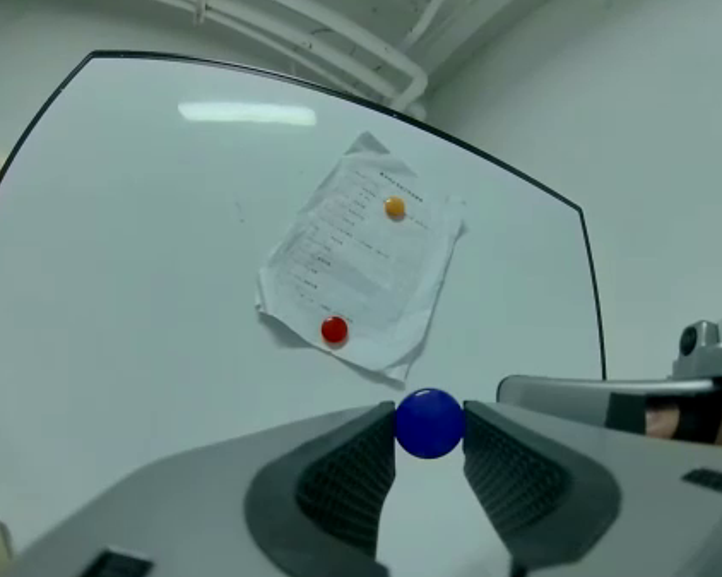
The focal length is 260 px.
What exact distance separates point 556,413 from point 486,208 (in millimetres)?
404

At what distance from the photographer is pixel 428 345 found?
0.32 metres

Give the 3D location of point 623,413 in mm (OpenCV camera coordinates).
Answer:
(97, 52, 62)

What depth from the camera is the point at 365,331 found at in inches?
12.09

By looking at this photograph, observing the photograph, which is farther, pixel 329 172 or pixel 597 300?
pixel 597 300

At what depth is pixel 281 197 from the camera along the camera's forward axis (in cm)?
32.0

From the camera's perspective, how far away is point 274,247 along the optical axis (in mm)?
303

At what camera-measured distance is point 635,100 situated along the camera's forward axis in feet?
1.59

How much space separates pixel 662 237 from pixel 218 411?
1.11m

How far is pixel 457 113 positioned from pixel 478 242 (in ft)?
5.29

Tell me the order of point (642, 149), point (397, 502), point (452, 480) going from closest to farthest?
point (397, 502)
point (452, 480)
point (642, 149)

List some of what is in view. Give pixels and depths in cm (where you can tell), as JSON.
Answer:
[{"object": "whiteboard", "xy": [134, 279]}, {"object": "blue magnet", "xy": [430, 422], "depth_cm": 11.0}]

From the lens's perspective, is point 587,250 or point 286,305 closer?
point 286,305

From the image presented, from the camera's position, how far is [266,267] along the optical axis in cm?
29.2

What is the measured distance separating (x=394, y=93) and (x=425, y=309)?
157.0 centimetres

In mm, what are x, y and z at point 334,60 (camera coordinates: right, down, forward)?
(-221, -1283, 1204)

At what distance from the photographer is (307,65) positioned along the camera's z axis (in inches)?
50.10

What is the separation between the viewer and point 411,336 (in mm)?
312
